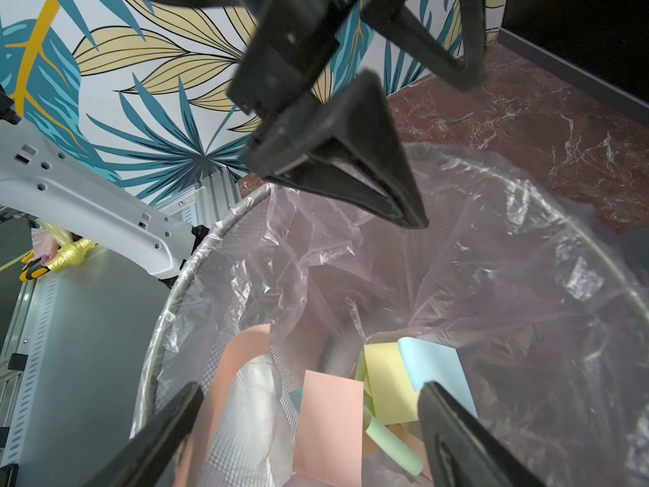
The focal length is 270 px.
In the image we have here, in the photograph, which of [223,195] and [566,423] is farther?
[223,195]

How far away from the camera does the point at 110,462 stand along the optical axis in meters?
0.061

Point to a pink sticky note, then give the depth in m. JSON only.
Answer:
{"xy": [331, 421], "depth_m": 0.220}

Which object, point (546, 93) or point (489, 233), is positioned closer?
point (489, 233)

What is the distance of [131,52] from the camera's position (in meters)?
0.433

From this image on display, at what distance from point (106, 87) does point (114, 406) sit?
0.511 metres

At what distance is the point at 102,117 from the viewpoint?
1.585 feet

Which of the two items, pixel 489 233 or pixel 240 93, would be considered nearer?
pixel 240 93

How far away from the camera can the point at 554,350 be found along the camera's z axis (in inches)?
5.23

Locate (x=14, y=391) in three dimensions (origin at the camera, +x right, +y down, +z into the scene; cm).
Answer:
(-61.3, 27.2, 50.8)

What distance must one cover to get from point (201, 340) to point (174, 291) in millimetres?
34

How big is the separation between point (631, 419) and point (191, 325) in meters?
0.202

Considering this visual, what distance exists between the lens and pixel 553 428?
135 mm

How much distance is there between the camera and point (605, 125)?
43.8 cm

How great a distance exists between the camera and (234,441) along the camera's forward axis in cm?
18.4

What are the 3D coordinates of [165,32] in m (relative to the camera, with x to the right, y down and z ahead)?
(-0.263, -0.325, 0.430)

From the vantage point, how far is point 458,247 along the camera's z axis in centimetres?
17.2

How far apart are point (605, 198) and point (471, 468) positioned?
48.2 cm
